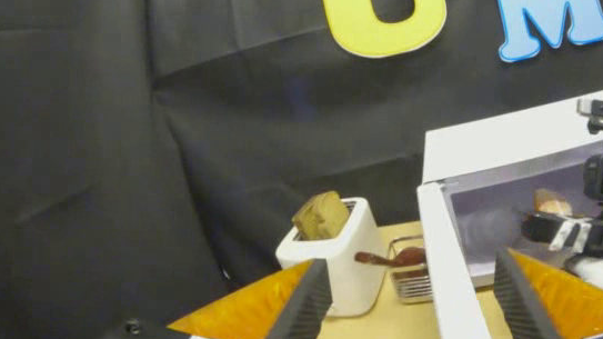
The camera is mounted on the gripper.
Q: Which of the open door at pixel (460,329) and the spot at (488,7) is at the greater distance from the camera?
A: spot at (488,7)
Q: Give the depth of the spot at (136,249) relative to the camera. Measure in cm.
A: 79.4
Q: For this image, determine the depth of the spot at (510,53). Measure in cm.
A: 73.7
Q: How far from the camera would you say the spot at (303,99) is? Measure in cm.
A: 86.6
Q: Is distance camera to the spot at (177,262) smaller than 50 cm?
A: no
